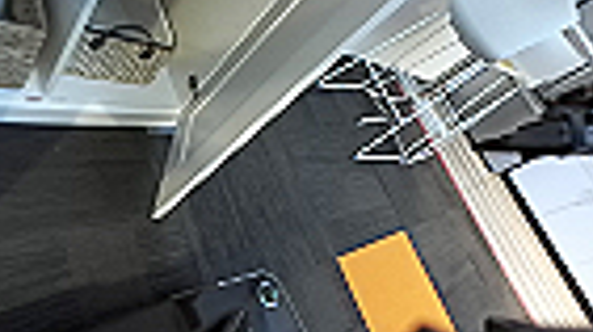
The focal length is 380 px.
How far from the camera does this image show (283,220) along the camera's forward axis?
1.403 m

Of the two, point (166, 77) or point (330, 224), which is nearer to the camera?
point (166, 77)

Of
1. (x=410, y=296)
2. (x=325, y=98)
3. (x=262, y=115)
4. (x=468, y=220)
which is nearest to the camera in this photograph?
(x=262, y=115)

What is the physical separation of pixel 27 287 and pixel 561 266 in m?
3.780

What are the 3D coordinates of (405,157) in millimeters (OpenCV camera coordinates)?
(688, -53, 2382)

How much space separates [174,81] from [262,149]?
0.446 m

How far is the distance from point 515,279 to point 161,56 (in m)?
2.626

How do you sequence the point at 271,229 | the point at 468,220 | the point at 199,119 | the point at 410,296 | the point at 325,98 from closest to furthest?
the point at 199,119, the point at 271,229, the point at 410,296, the point at 325,98, the point at 468,220

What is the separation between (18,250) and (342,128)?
1.560 meters

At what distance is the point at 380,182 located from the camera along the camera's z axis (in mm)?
2019

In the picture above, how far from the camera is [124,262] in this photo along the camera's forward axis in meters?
0.940

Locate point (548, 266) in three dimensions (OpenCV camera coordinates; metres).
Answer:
(2.153, 0.862, 3.218)

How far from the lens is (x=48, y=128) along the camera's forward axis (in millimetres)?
970

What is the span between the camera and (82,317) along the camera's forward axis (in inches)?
32.31

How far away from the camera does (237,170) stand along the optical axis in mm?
1370

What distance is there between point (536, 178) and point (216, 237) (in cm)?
331.5

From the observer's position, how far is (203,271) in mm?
1083

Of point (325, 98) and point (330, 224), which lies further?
point (325, 98)

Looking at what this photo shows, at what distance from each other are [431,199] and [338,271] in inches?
44.31

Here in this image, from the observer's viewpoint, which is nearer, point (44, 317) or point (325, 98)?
point (44, 317)

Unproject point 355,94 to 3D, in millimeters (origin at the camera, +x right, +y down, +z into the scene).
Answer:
(370, -450, 2378)

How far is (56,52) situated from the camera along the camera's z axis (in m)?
0.826

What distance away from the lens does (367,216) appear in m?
1.786
